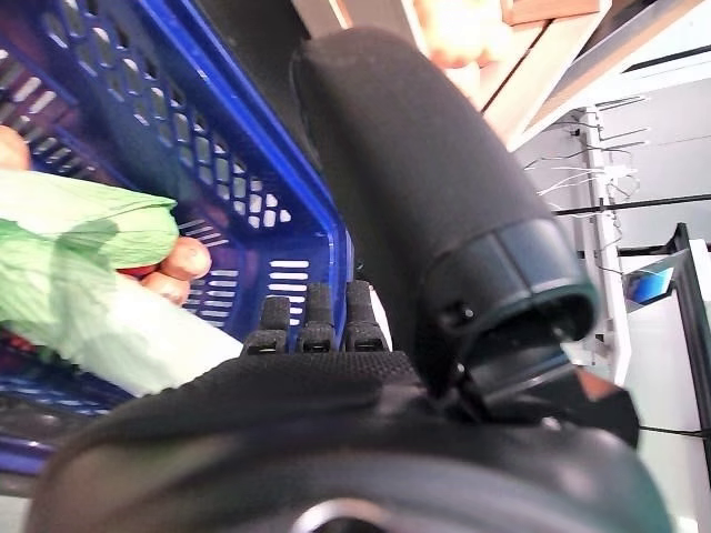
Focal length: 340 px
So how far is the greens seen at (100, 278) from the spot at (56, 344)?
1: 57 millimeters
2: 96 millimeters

1

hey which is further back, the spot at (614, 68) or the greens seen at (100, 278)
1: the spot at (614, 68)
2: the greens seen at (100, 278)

1

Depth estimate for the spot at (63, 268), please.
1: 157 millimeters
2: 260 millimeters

2

